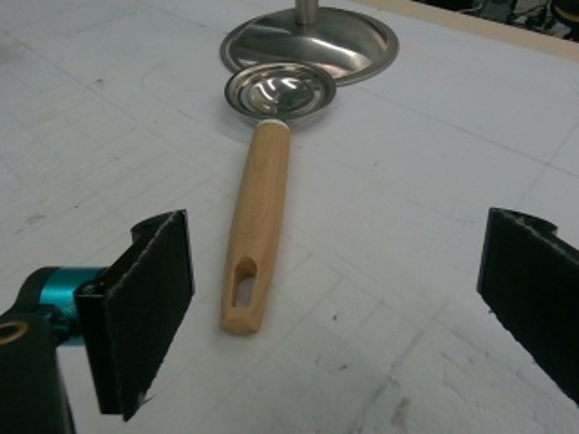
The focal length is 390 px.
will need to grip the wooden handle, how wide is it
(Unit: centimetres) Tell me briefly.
The real-world width of the wooden handle is close to 2.2 centimeters.
